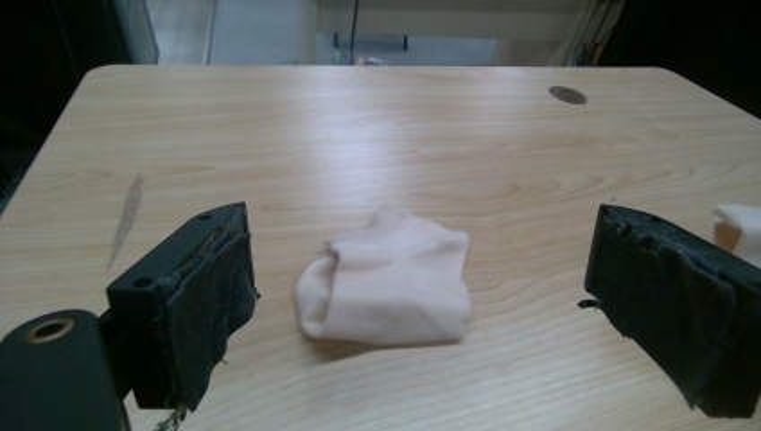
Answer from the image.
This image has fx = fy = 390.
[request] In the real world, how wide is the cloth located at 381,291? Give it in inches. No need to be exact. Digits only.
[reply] 4
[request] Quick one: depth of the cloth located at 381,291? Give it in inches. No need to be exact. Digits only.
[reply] 8
